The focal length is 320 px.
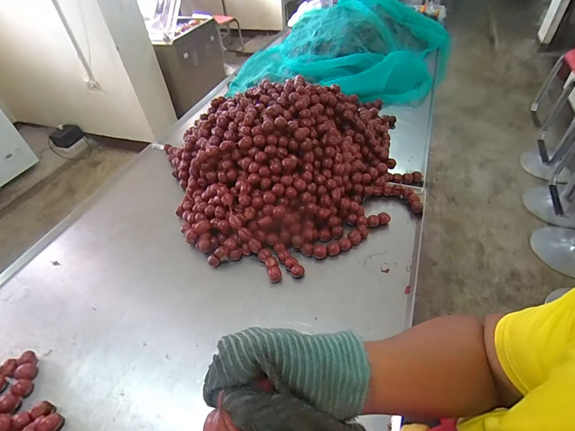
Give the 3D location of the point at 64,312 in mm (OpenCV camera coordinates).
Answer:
(-563, 246, 810)

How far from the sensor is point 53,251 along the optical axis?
3.074 feet

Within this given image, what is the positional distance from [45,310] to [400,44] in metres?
1.98

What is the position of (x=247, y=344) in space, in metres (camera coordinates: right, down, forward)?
(-0.036, 0.116, 0.289)

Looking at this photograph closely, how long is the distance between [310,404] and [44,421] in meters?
0.61

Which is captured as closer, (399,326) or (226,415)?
(226,415)

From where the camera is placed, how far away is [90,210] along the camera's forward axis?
3.351 feet

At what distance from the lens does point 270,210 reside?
0.86m

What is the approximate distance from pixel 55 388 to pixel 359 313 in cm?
68.6

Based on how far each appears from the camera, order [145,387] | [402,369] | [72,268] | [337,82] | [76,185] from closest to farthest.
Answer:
[402,369], [145,387], [72,268], [337,82], [76,185]

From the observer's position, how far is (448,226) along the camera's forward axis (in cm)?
191.5

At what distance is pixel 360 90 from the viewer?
1812 mm

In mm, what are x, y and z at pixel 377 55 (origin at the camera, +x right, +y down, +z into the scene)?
(460, -820, 1649)

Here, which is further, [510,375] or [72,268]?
[72,268]

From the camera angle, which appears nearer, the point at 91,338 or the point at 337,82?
the point at 91,338

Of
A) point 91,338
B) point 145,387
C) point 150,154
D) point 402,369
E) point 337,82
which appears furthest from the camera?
point 337,82

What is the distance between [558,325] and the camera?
309mm

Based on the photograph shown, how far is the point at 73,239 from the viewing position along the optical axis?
95.7 centimetres

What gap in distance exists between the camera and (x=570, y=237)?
1826mm

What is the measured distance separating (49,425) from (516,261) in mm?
2131

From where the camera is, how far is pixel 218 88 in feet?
5.59

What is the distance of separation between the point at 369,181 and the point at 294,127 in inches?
11.59

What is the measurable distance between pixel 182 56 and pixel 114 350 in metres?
2.20
